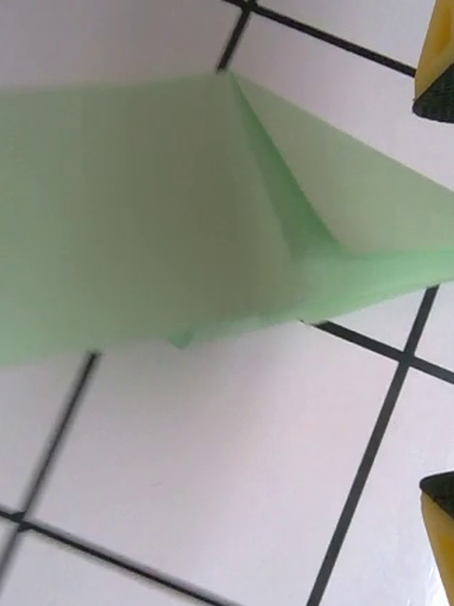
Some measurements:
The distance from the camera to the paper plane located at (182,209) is 19.7 centimetres.
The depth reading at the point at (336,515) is 18.5 centimetres.
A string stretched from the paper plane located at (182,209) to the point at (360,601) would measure 14.6 centimetres.
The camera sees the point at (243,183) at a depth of 19.8 centimetres.
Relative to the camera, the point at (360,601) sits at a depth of 18.1 centimetres.
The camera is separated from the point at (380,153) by 19.9 centimetres.
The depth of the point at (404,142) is 20.0 centimetres.
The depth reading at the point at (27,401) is 18.9 centimetres.
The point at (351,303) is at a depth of 19.3 centimetres.
